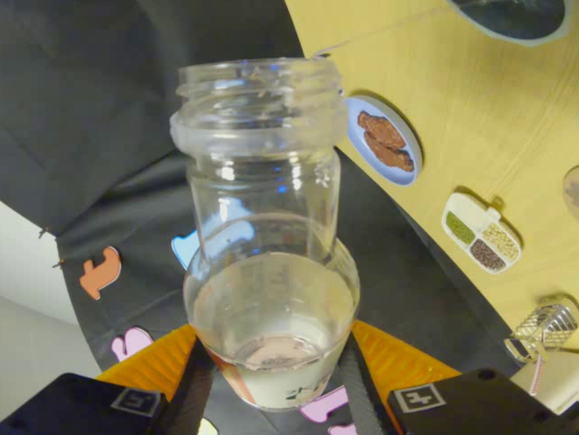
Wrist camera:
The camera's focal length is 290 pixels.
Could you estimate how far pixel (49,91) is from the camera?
around 22.2 in

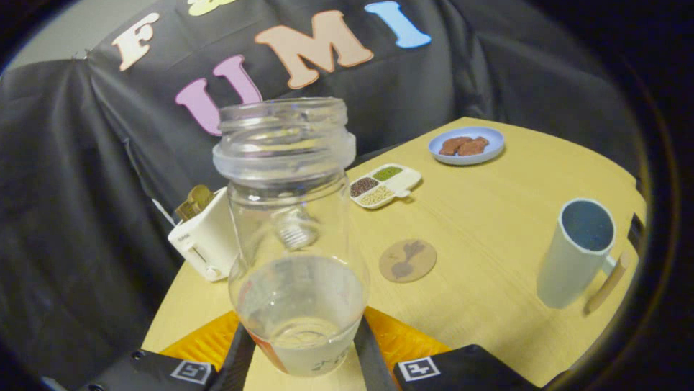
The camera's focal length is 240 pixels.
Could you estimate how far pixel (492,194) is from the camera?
around 14.9 in

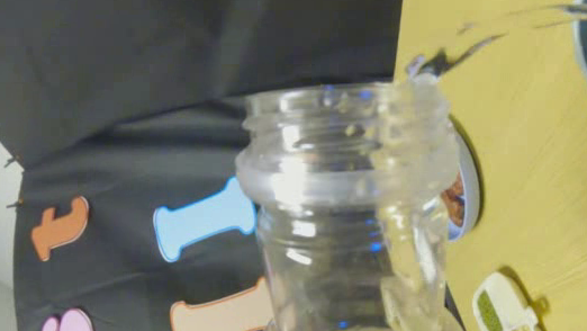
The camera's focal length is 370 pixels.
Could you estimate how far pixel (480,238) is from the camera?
around 16.6 in

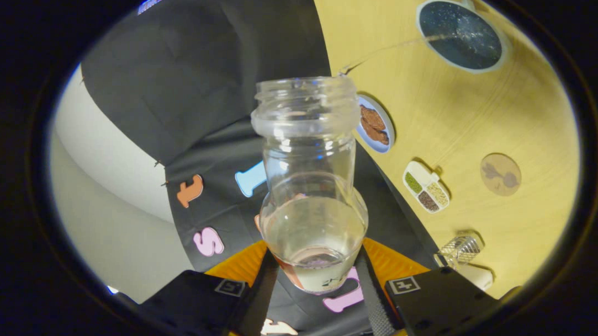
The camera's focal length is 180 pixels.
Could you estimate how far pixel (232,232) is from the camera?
around 33.8 in

